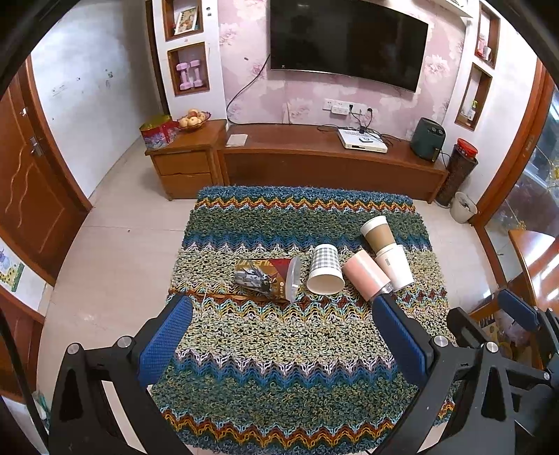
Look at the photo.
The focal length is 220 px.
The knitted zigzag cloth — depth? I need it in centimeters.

Estimated at 31.8 centimeters.

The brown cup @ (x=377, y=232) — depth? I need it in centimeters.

Estimated at 43.7 centimeters.

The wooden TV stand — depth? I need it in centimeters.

Estimated at 129.2 centimeters.

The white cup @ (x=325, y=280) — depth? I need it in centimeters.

Estimated at 37.4 centimeters.

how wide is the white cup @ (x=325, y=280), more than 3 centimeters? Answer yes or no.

Yes

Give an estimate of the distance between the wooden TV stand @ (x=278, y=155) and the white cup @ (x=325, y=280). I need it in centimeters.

Looks like 108.7 centimeters.

